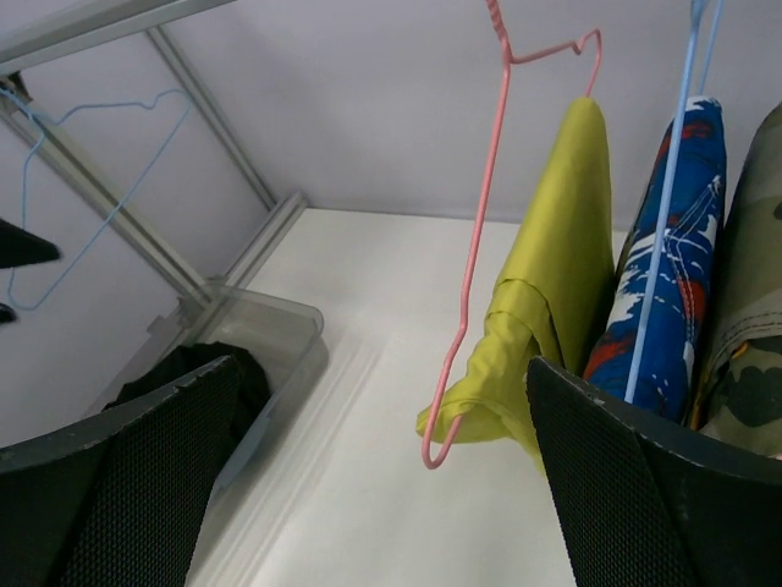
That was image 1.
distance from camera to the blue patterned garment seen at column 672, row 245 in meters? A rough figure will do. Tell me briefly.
It's 0.28 metres away.
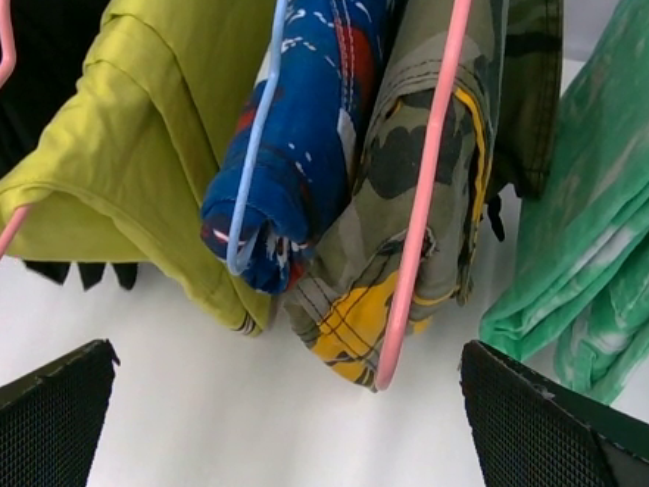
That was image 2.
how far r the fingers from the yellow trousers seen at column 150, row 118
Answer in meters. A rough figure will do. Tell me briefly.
approx 0.16 metres
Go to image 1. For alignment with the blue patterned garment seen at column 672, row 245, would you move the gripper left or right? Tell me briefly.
Easy: right.
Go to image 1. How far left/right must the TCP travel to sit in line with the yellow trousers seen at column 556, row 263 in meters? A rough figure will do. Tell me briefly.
For the yellow trousers seen at column 556, row 263: 0.12 metres right.
